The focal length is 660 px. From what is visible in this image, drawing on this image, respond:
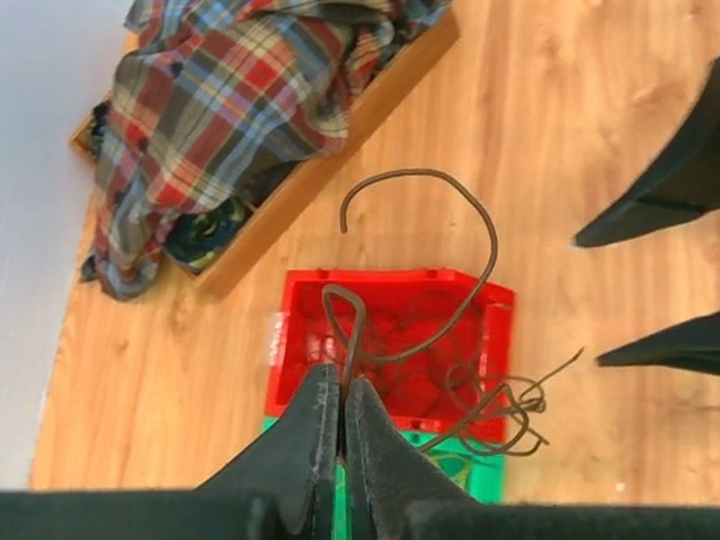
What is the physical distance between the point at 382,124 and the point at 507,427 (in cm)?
30.9

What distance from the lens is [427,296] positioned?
1.724 feet

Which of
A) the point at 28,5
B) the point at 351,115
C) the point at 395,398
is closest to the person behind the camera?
the point at 395,398

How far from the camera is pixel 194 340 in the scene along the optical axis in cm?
64.5

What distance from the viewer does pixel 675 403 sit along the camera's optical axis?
19.20 inches

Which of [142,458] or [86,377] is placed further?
[86,377]

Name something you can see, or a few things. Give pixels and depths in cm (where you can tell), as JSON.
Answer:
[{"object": "dark brown cable", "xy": [452, 315]}, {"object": "plaid shirt", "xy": [253, 70], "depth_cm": 52.3}]

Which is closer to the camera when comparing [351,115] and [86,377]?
[351,115]

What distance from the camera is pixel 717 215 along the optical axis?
51.9 cm

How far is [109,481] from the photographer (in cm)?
62.9

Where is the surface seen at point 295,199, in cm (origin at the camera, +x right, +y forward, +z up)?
(-6.1, 62.5, 6.6)

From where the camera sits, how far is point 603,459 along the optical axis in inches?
19.38

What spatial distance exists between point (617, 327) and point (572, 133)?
175 mm

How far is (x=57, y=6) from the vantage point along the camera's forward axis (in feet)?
2.324

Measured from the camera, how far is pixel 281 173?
23.92 inches

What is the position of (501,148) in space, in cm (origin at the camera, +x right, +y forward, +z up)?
(12.6, 59.7, 10.7)

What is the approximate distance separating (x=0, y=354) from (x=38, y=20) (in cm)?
34.6

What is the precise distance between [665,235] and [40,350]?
0.611 meters
